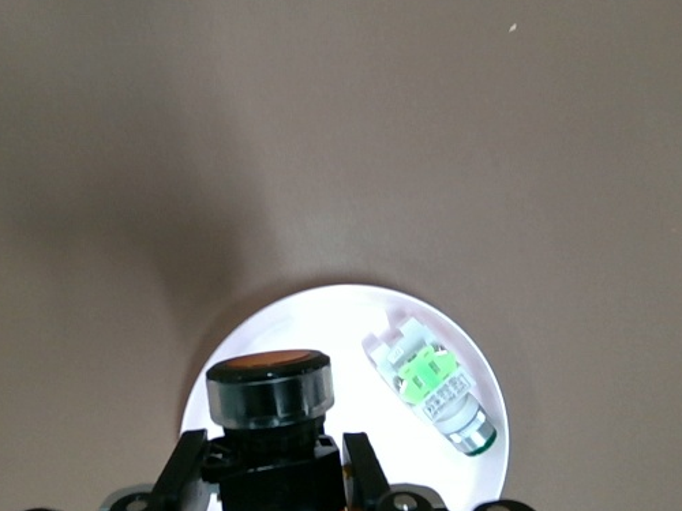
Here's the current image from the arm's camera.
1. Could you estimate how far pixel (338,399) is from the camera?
30.2 centimeters
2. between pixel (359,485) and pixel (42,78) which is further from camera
pixel (42,78)
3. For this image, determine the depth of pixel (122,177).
28.4 centimeters
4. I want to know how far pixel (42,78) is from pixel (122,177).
6.7 centimeters
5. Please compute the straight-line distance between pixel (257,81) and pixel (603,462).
31.0 centimeters
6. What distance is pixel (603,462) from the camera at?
33.1 centimeters
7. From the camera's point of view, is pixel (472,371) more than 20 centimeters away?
yes
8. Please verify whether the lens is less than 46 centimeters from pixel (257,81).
yes
